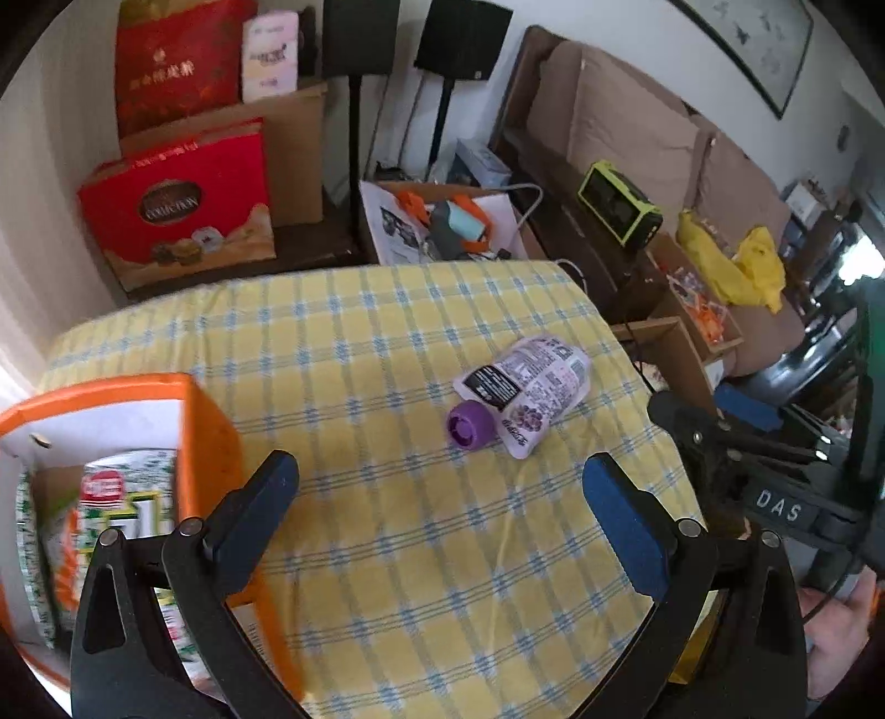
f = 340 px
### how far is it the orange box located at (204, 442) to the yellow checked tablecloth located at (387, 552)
roughly 11.8 cm

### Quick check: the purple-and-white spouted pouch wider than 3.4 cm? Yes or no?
Yes.

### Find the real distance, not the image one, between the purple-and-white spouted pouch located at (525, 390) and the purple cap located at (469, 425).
roughly 5.5 cm

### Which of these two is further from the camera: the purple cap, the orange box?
The purple cap.

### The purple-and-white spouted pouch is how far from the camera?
23.5 cm or so.

